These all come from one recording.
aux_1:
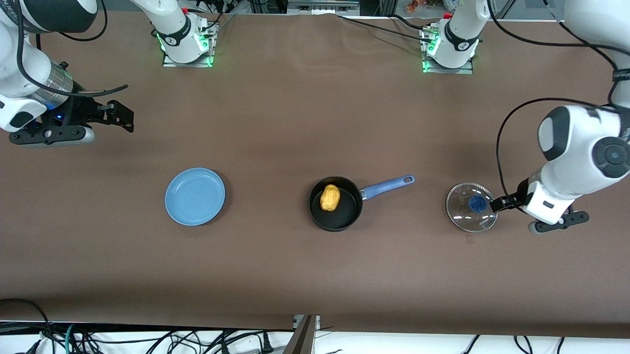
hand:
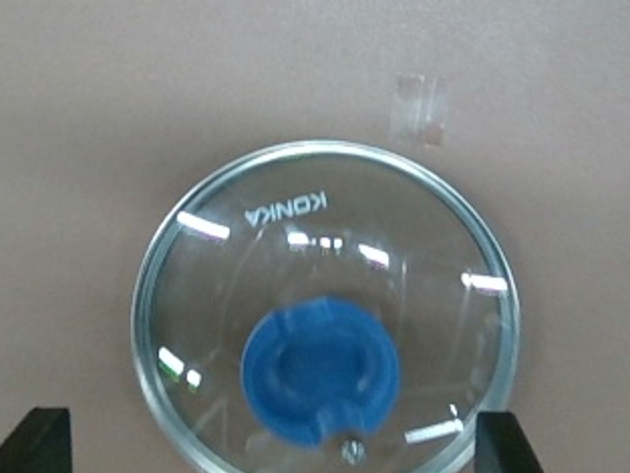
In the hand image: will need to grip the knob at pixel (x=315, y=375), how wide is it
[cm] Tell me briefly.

Something like 6.1 cm.

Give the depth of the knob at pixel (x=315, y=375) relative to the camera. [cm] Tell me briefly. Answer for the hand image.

Its depth is about 30.2 cm.

